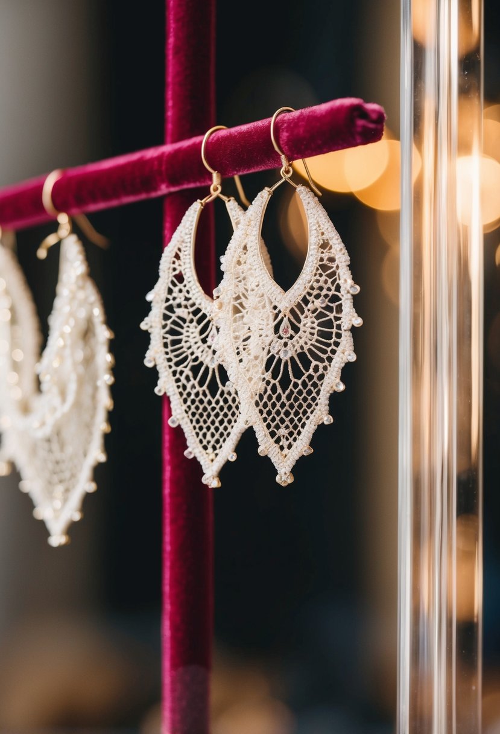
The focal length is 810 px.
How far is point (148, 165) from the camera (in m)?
0.152
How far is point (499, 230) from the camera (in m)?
0.156
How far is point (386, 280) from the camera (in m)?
0.180
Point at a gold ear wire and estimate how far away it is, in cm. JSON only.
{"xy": [64, 220], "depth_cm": 16.8}
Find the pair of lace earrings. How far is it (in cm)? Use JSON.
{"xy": [252, 333], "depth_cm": 14.1}
